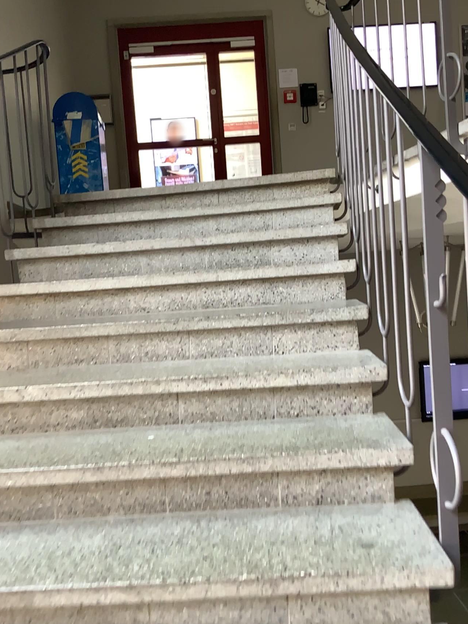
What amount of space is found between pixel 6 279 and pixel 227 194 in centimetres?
127

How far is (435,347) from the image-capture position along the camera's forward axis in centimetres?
130

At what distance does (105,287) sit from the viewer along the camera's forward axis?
2.46m

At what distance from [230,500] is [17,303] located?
56.7 inches

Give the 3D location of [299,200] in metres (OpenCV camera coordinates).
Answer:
(0.34, -0.59, 3.08)

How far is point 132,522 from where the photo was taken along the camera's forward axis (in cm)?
148

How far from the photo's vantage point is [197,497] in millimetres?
1549

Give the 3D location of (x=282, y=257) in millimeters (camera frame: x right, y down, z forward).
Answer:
(213, -239, 2551)

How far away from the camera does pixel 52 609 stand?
127 centimetres

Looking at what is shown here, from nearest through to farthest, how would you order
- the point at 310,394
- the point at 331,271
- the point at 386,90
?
the point at 386,90 < the point at 310,394 < the point at 331,271

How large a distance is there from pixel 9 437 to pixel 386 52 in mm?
2372

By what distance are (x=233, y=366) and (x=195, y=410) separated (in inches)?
7.2

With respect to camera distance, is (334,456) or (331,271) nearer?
(334,456)

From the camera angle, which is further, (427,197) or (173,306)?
(173,306)

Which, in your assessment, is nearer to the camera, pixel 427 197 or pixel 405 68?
pixel 427 197

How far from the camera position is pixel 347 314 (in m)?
2.15

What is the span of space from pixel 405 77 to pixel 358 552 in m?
2.15

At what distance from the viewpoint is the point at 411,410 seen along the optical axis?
1.60 meters

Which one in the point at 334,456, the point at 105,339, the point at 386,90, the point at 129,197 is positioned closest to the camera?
the point at 386,90

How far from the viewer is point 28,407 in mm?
1913

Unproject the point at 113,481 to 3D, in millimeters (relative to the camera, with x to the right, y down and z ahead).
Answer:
(-328, 460, 1574)

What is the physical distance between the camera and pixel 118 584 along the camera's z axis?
4.17 feet

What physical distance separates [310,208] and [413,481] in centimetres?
173
